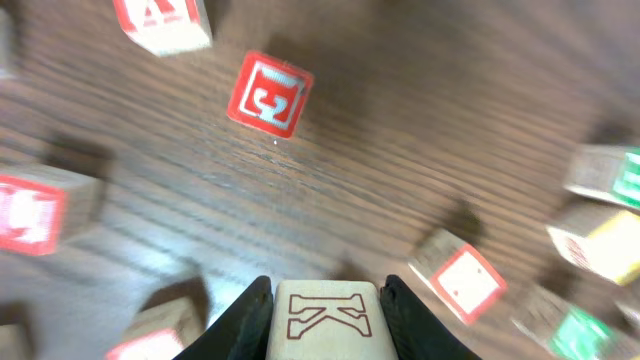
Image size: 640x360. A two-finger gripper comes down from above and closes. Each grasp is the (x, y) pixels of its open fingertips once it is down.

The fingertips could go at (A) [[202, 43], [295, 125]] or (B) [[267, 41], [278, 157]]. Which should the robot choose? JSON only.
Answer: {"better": "B", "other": "blocked"}

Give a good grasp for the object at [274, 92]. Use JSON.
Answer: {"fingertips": [[220, 81], [319, 119]]}

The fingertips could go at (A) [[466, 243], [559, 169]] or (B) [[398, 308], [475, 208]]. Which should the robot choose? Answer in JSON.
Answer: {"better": "B", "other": "finger_hits_object"}

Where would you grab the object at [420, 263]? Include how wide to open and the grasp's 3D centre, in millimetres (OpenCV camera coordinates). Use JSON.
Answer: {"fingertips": [[413, 298], [478, 235]], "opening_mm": 53, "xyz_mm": [73, 51, 190]}

